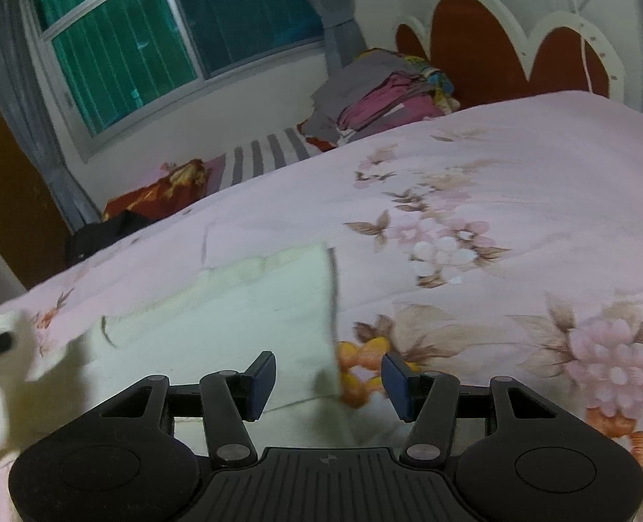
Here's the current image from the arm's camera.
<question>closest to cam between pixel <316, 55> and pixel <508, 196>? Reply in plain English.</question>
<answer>The closer one is pixel <508, 196>.</answer>
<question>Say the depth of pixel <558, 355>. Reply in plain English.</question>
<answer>0.162 m, roughly.</answer>
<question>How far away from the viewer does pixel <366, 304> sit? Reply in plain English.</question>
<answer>0.247 m.</answer>
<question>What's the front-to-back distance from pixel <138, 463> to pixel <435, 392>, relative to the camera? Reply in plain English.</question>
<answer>My estimate is 0.035 m.</answer>
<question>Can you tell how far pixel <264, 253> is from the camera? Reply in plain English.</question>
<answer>Around 0.336 m.</answer>
